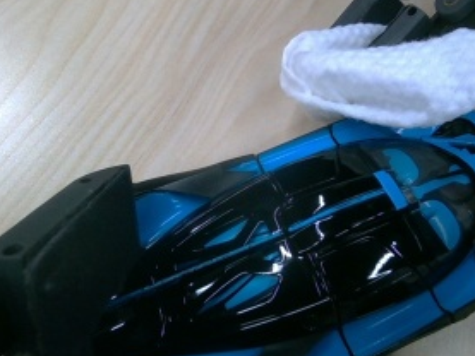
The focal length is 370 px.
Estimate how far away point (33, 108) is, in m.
0.151
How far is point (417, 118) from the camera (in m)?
0.103
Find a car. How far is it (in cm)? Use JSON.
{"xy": [312, 262], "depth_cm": 8.5}
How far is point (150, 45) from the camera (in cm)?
17.1
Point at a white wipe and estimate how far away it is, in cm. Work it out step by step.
Location: (408, 84)
Edge pixels: (418, 126), (422, 42)
Span in pixels = √((422 − 418)² + (126 − 42)²) = 84 px
Physical span ≈ 2.4 cm
Depth = focal length × physical span / span in pixels = 370 × 2.4 / 84 = 10.6 cm
